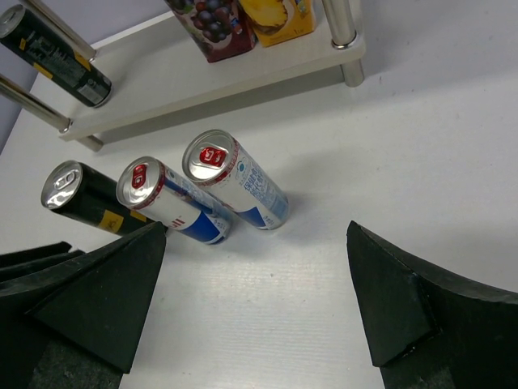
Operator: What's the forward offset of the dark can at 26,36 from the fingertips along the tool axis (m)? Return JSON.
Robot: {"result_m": 0.318}
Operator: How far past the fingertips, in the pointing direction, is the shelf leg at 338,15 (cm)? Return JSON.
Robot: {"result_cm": 25.7}
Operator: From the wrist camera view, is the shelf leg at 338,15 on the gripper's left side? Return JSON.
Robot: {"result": false}
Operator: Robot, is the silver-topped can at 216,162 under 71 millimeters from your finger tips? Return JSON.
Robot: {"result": false}
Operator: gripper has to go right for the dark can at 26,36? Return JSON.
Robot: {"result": false}
